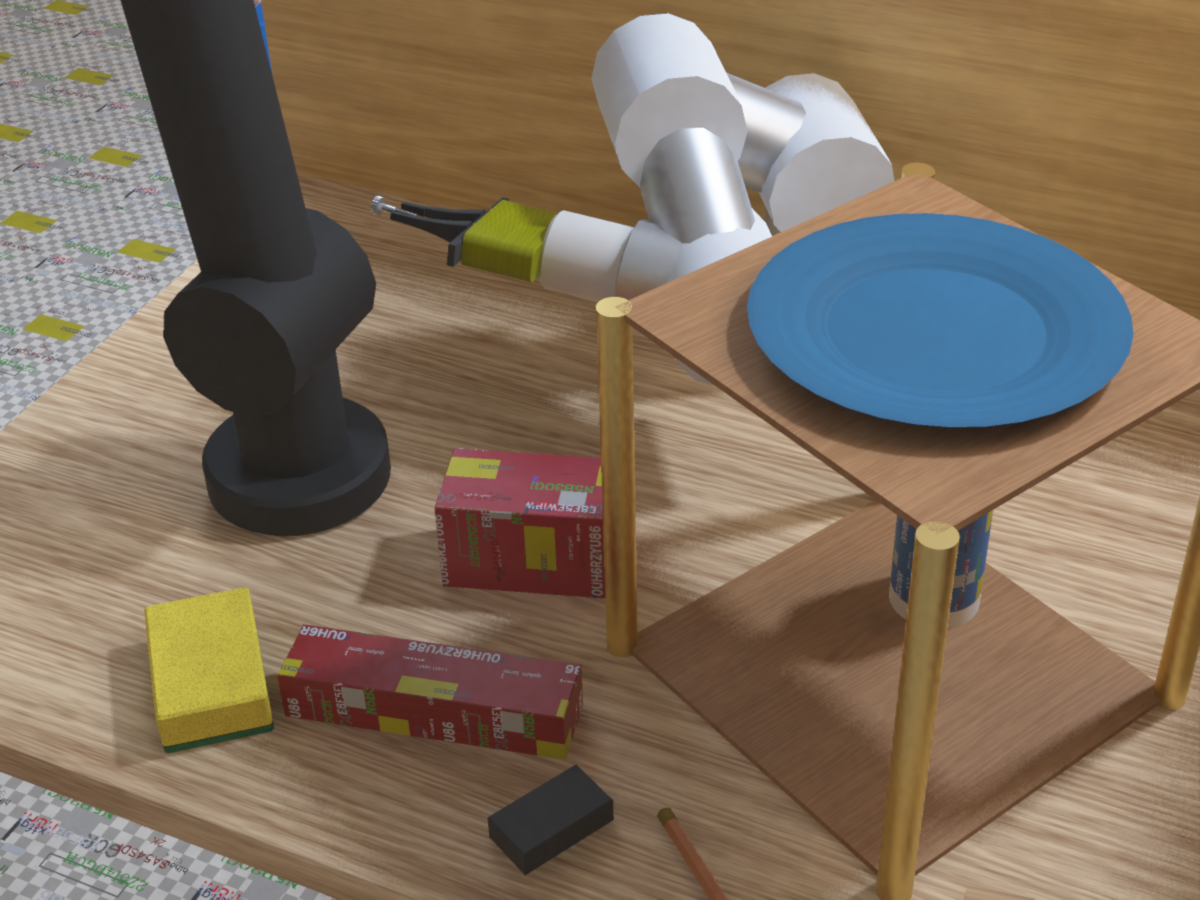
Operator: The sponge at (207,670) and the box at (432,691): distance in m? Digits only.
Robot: 0.154
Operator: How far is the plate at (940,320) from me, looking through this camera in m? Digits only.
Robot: 1.030
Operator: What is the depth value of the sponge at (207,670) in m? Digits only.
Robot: 1.175
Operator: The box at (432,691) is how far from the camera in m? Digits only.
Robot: 1.147
